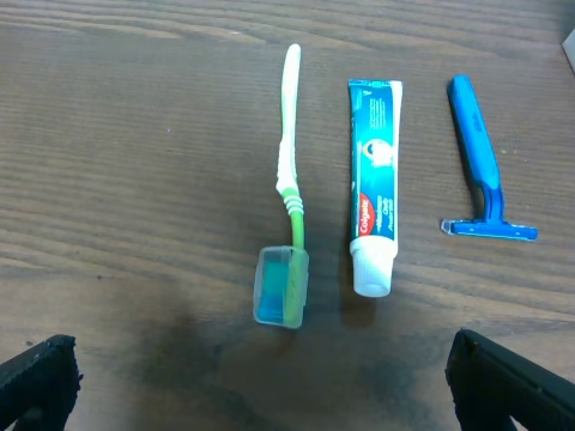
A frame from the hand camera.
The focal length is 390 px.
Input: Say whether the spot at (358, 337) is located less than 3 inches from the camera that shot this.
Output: No.
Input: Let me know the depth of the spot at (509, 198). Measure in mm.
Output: Around 222 millimetres.
